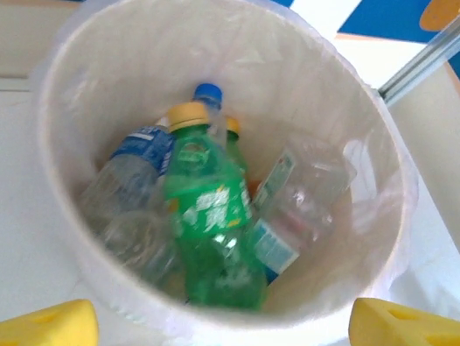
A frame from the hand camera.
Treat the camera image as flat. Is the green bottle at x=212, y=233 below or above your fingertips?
Above.
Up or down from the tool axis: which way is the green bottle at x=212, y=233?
Down.
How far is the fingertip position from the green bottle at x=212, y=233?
13.9 centimeters.
